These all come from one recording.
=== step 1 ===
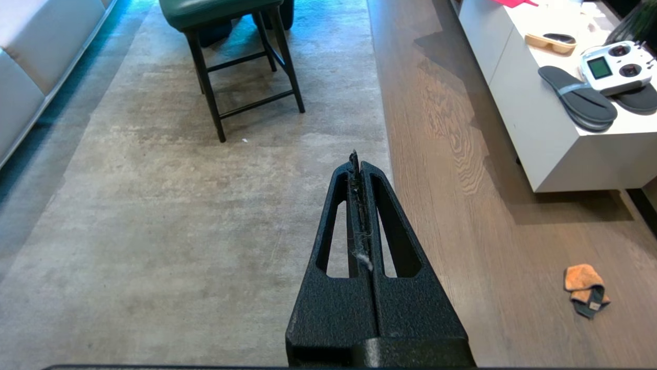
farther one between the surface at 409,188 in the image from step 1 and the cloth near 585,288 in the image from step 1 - the surface at 409,188 in the image from step 1
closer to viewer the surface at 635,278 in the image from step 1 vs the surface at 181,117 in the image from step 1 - the surface at 635,278 in the image from step 1
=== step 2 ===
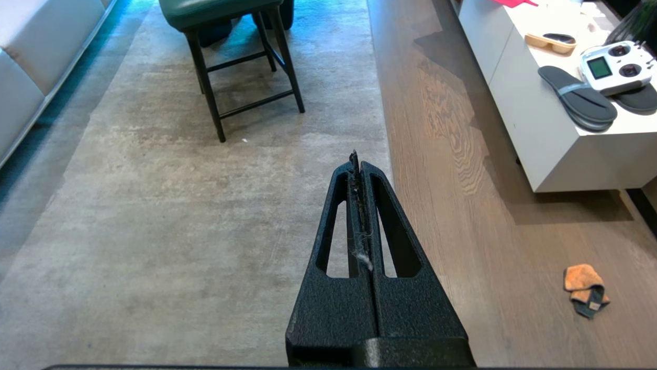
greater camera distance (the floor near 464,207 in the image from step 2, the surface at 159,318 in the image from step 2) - the floor near 464,207 in the image from step 2
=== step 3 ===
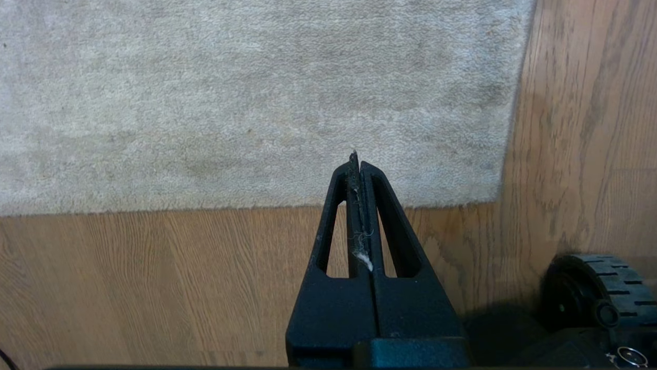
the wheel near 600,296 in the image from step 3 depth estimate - 0.42 m
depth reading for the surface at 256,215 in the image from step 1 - 1.34 m
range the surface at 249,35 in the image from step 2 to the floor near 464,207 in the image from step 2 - 1.59 m
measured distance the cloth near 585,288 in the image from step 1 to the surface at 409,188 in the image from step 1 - 0.66 m
